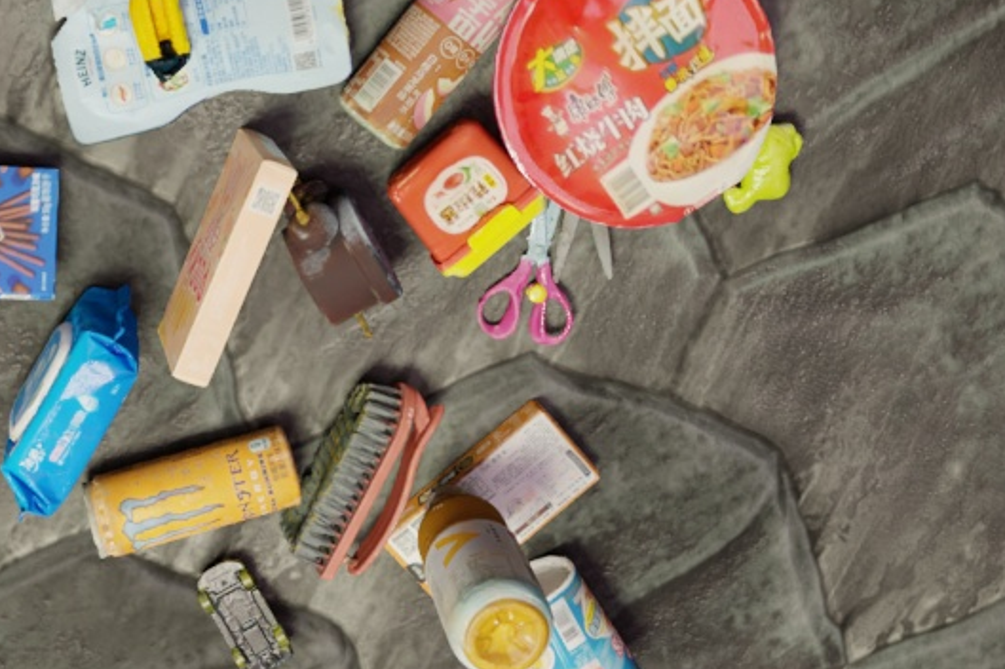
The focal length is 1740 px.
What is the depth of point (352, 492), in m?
1.202
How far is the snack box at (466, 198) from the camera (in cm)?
117.7
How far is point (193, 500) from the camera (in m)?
1.185
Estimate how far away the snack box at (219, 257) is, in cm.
115.3
